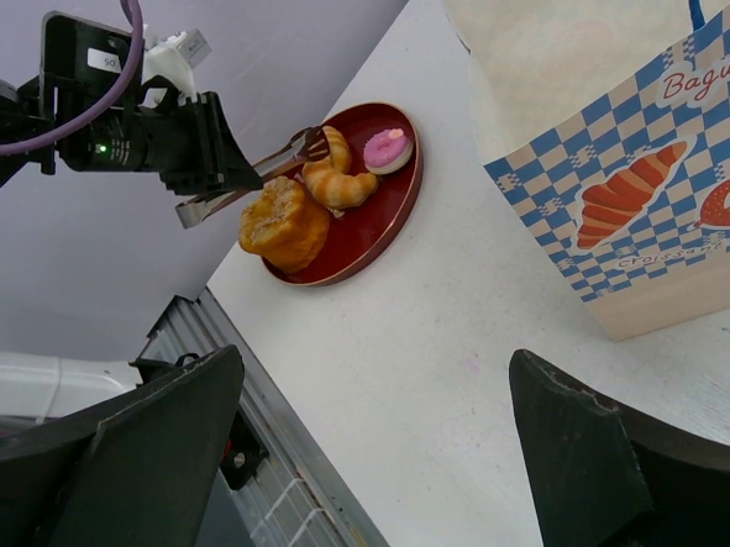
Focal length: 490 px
Seen from the wrist camera, the bag at x=655, y=196 is offset from the fingertips by 0.145 m right.
The axial distance from the jaws to the bag at x=655, y=196 is 0.126 m.
